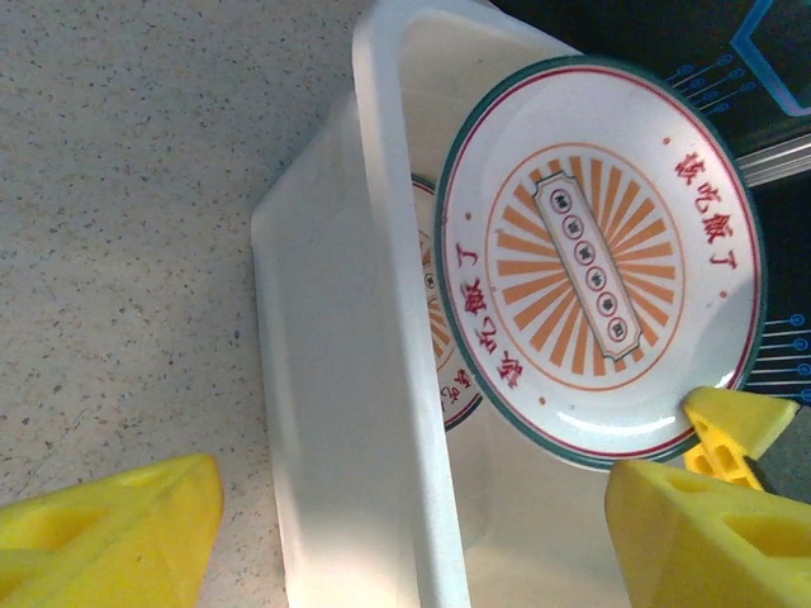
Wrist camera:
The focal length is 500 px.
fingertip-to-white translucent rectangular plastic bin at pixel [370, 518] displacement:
Left by 0.017 m / down by 0.094 m / forward by 0.069 m
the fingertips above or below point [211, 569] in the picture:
Above
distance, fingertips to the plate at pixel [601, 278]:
0.165 m
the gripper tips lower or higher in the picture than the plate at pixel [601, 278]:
Lower
